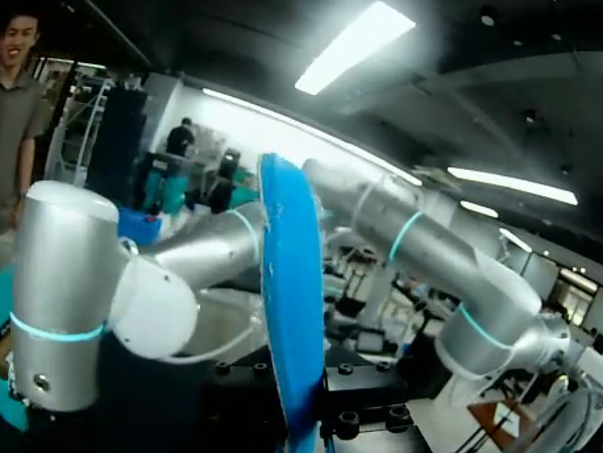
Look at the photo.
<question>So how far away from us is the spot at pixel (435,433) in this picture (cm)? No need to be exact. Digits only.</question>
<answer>154</answer>
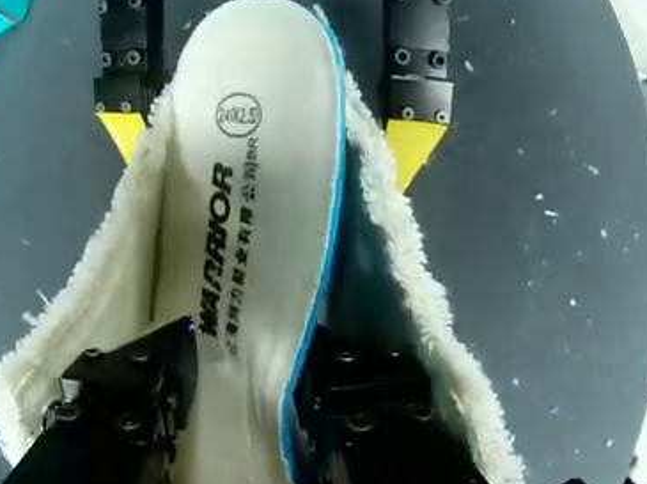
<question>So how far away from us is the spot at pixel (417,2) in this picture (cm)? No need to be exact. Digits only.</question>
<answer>10</answer>
